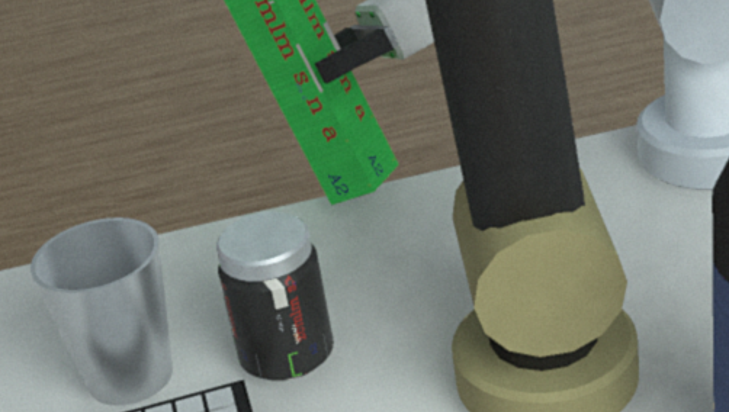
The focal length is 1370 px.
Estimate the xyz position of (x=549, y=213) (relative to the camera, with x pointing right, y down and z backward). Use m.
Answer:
(0.102, 0.004, -0.749)

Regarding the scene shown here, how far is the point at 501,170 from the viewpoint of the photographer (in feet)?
2.410

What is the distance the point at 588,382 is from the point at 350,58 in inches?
12.01

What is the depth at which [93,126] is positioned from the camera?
113.91 inches

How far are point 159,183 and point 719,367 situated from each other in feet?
6.691

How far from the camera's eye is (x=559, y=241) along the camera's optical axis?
0.742 metres

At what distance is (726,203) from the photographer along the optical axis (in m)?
0.649

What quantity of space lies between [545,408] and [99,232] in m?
0.312

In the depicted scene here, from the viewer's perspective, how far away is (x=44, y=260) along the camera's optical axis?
87.4cm

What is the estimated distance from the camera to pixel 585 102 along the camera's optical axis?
2.695 meters

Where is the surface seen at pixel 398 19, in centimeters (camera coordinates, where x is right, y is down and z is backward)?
(2.5, -13.5, -98.5)

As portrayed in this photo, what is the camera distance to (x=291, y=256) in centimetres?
84.0

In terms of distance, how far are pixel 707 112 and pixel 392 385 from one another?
31.7 cm

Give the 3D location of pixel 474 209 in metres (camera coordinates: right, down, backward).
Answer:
(0.062, 0.002, -0.770)

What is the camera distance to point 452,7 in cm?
68.7

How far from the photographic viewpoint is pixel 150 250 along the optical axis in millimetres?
884
